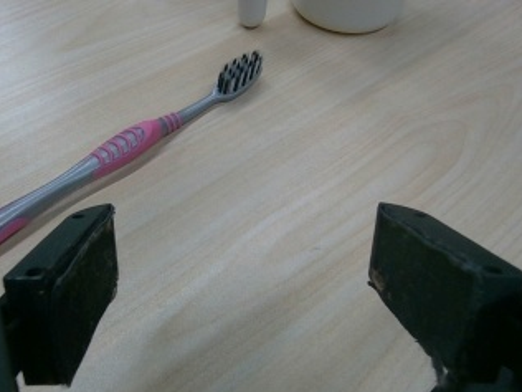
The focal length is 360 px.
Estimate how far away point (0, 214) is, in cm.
14.6
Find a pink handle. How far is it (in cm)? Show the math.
Location: (128, 144)
Edges: (99, 164), (173, 114)
Apparent span = sqrt((173 - 99)^2 + (164 - 114)^2) = 89 px
True span: about 4.4 cm
Distance = focal length * true span / apparent span = 360 * 4.4 / 89 = 17.8 cm
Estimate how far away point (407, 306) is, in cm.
8.4
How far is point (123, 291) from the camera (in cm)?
13.5
